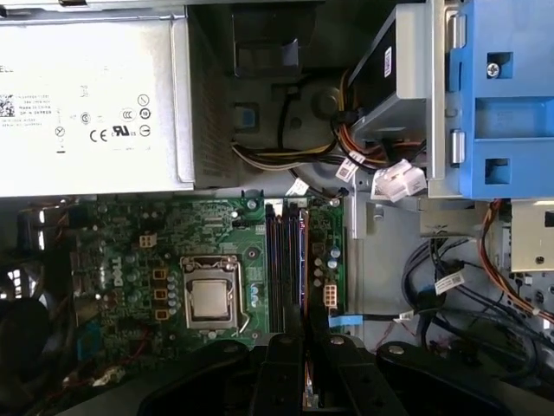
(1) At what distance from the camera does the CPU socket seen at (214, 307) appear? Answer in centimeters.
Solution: Estimated at 30.3 centimeters.
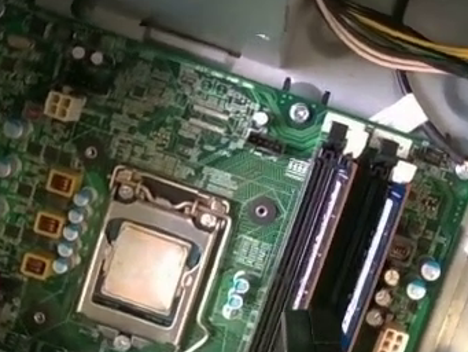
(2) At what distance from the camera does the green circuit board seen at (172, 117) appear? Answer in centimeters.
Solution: Estimated at 22.4 centimeters.
